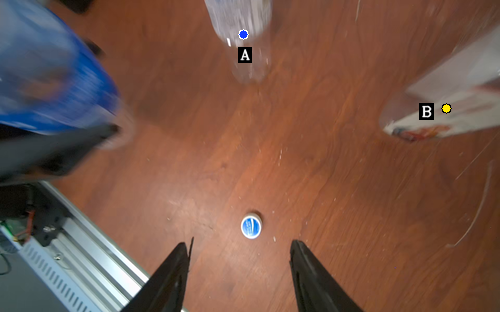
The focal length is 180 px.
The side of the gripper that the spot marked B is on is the right.
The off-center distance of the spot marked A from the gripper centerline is 1 mm to the right.
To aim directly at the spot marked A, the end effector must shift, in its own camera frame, up.
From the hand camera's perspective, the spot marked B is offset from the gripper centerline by 51 mm up.
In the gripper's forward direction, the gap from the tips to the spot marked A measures 152 mm.
